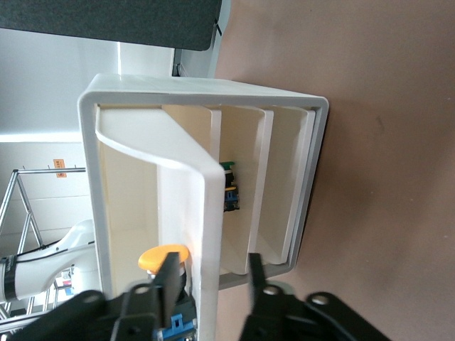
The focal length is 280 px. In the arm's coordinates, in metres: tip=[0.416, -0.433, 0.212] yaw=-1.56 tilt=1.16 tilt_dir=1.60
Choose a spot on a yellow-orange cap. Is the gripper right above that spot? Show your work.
Yellow-orange cap: pixel (152, 258)
Where the gripper would land: (212, 277)
Error right in the picture ≈ -0.030 m
Error up in the picture ≈ 0.006 m
Picture right, in the arm's axes = (cos(yaw), sin(yaw)) = (cos(-1.56), sin(-1.56)) = (0.011, -1.000)
Picture up, in the arm's axes = (-sin(yaw), cos(yaw)) = (1.000, 0.011)
Move = error right × picture right + error up × picture up = -0.030 × (0.011, -1.000) + 0.006 × (1.000, 0.011) = (0.006, 0.030) m
Goal = tip + move = (0.416, -0.433) + (0.006, 0.030) = (0.422, -0.403) m
Length of the move = √(0.006² + 0.030²) = 0.031 m
Lined up (within 0.02 m)? 0.031 ≥ 0.02, so no
